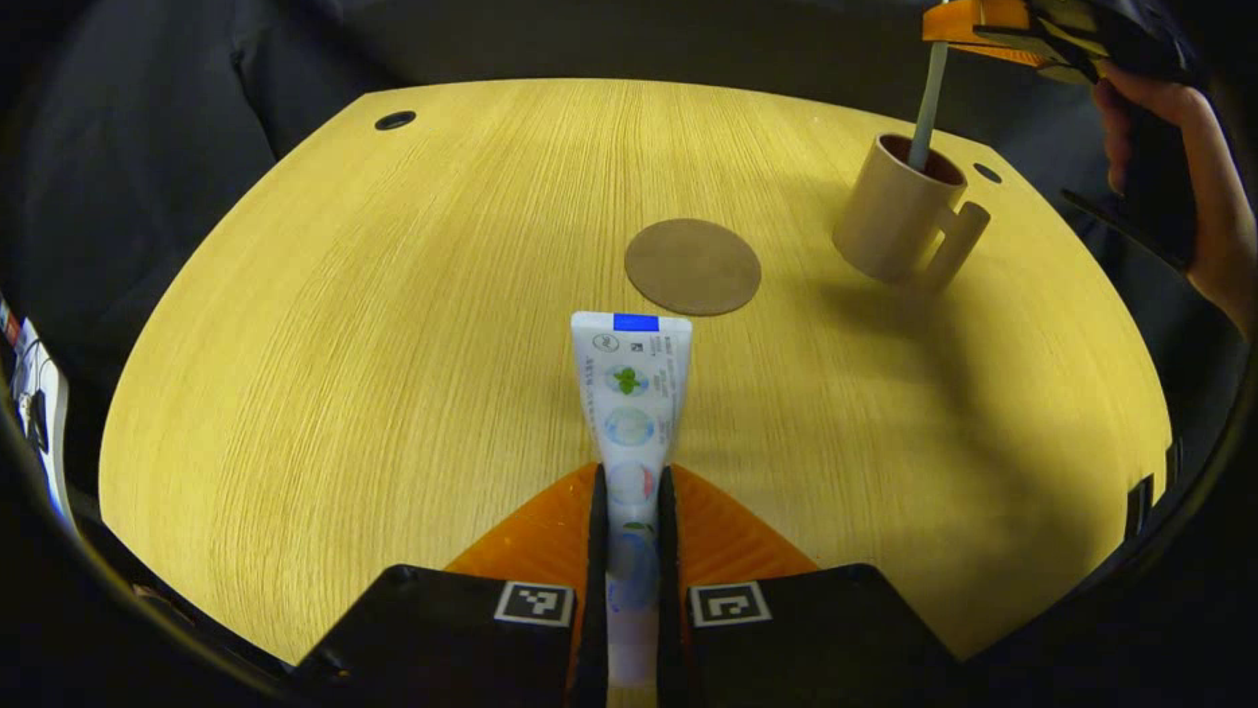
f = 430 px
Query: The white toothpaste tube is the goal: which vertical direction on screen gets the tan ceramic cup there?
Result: Down.
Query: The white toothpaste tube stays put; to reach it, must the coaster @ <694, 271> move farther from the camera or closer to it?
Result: Closer.
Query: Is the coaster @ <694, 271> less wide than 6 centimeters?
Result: No.
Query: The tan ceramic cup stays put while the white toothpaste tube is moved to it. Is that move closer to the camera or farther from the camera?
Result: Farther.
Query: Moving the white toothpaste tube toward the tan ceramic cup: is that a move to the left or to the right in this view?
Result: Right.
